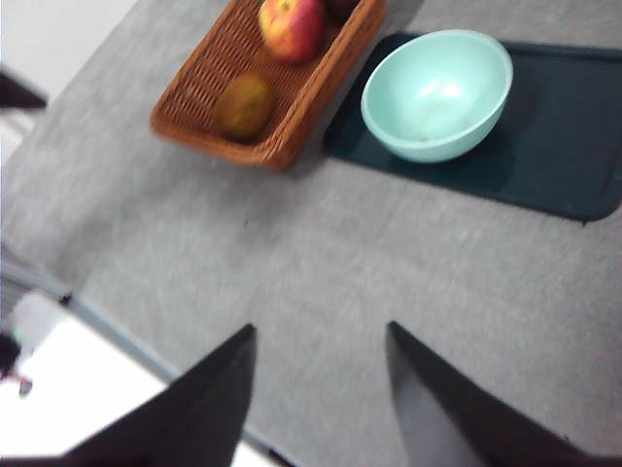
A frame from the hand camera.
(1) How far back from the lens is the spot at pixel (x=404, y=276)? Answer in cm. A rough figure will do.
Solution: 36 cm
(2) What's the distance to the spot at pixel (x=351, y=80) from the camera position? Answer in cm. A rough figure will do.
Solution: 49 cm
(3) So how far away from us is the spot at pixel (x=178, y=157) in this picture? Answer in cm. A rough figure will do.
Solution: 54 cm
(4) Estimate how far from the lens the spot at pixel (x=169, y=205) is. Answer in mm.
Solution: 507 mm
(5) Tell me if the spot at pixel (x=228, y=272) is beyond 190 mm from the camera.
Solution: yes
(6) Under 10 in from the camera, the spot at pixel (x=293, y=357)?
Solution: no
